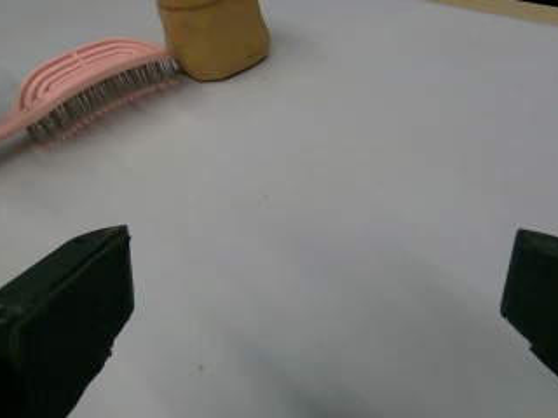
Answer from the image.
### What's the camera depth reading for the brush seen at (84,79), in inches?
10.4

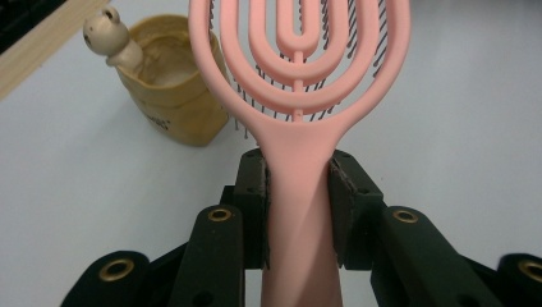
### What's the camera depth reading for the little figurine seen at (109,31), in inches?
6.7

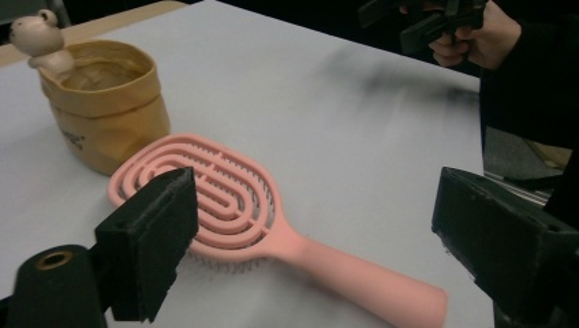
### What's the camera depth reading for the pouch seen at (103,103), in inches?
7.3

